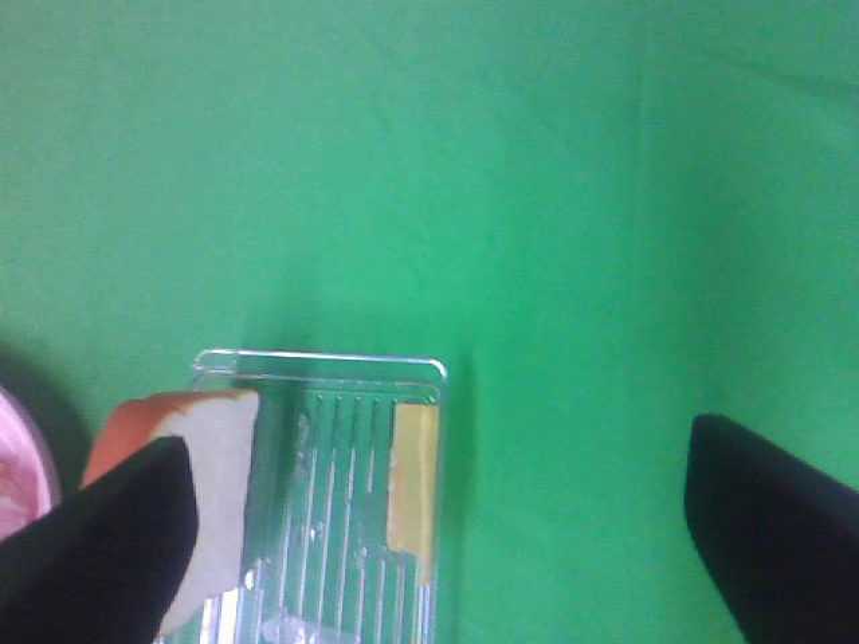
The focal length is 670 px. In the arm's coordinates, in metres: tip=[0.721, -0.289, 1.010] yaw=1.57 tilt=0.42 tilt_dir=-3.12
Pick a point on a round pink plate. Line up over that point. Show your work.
Round pink plate: pixel (28, 472)
Going straight down, the gripper lands at: (422, 376)
Error right in the image ~ -0.216 m
Error up in the image ~ -0.053 m
Image right, in the arm's axes = (cos(yaw), sin(yaw)) = (cos(1.57), sin(1.57)) = (0.001, 1.000)
Image up, in the arm's axes = (-sin(yaw), cos(yaw)) = (-1.000, 0.001)
Move = error right * image right + error up * image up = -0.216 * (0.001, 1.000) + (-0.053) * (-1.000, 0.001) = (0.053, -0.216) m
New position = tip + move = (0.721, -0.289) + (0.053, -0.216) = (0.774, -0.505) m
Length of the move = sqrt(0.053**2 + (-0.216)**2) = 0.222 m
Lined up before the move (within 0.02 m)? 0.222 >= 0.02, so no
